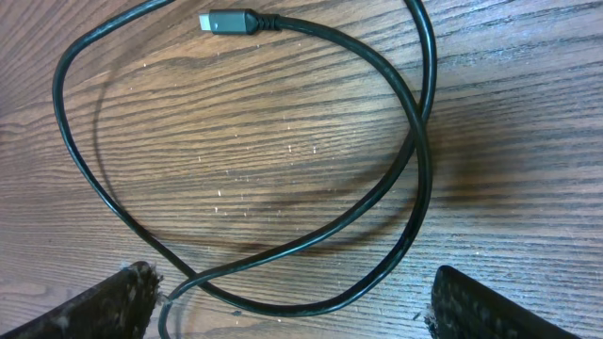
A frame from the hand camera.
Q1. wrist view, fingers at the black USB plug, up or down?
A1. up

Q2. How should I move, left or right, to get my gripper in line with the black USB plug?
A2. left

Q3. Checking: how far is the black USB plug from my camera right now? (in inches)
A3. 5.6 inches

